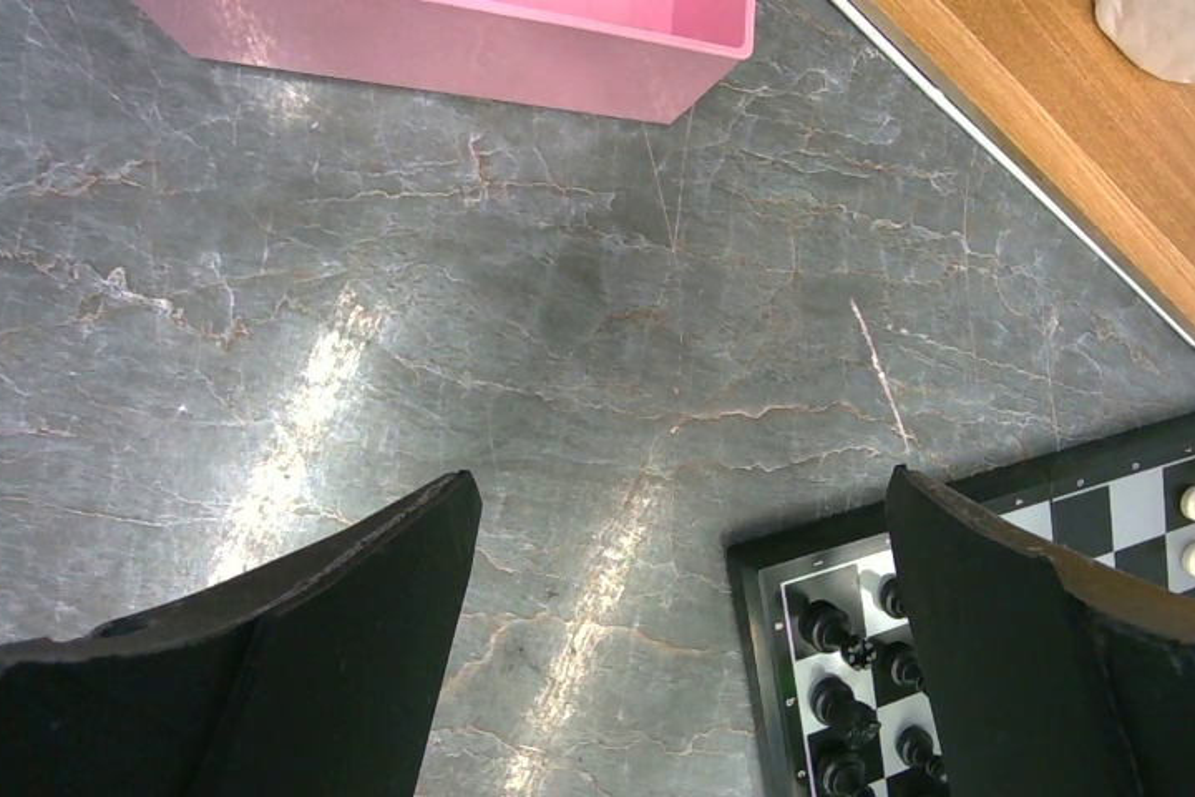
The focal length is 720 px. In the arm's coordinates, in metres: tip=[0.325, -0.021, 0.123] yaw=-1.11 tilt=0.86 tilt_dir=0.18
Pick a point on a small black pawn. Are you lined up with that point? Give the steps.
Small black pawn: pixel (837, 709)
Spot straight below the gripper: (586, 431)
Gap right in the image ~ 0.092 m
Gap up in the image ~ -0.108 m
Image right, in the arm's axes = (cos(yaw), sin(yaw)) = (cos(-1.11), sin(-1.11)) = (0.445, -0.896)
Image up, in the arm's axes = (-sin(yaw), cos(yaw)) = (0.896, 0.445)
Move = gap right * image right + gap up * image up = 0.092 * (0.445, -0.896) + (-0.108) * (0.896, 0.445) = (-0.056, -0.130) m
Target = tip + move = (0.325, -0.021) + (-0.056, -0.130) = (0.269, -0.151) m
Length of the move = sqrt((-0.056)**2 + (-0.130)**2) = 0.142 m
Lined up (within 0.02 m)? 0.142 >= 0.02, so no
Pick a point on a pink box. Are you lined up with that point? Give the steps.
Pink box: pixel (628, 58)
Spot straight below the gripper: (586, 431)
Gap right in the image ~ 0.001 m
Gap up in the image ~ 0.106 m
Image right, in the arm's axes = (cos(yaw), sin(yaw)) = (cos(-1.11), sin(-1.11)) = (0.445, -0.896)
Image up, in the arm's axes = (-sin(yaw), cos(yaw)) = (0.896, 0.445)
Move = gap right * image right + gap up * image up = 0.001 * (0.445, -0.896) + 0.106 * (0.896, 0.445) = (0.095, 0.046) m
Target = tip + move = (0.325, -0.021) + (0.095, 0.046) = (0.420, 0.025) m
Length of the move = sqrt(0.095**2 + 0.046**2) = 0.106 m
Lined up (within 0.02 m)? 0.106 >= 0.02, so no
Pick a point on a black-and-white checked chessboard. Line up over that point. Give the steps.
Black-and-white checked chessboard: pixel (1091, 497)
Spot straight below the gripper: (586, 431)
Gap right in the image ~ 0.219 m
Gap up in the image ~ -0.035 m
Image right, in the arm's axes = (cos(yaw), sin(yaw)) = (cos(-1.11), sin(-1.11)) = (0.445, -0.896)
Image up, in the arm's axes = (-sin(yaw), cos(yaw)) = (0.896, 0.445)
Move = gap right * image right + gap up * image up = 0.219 * (0.445, -0.896) + (-0.035) * (0.896, 0.445) = (0.066, -0.212) m
Target = tip + move = (0.325, -0.021) + (0.066, -0.212) = (0.391, -0.233) m
Length of the move = sqrt(0.066**2 + (-0.212)**2) = 0.222 m
Lined up to begin with (within 0.02 m)? 0.222 >= 0.02, so no
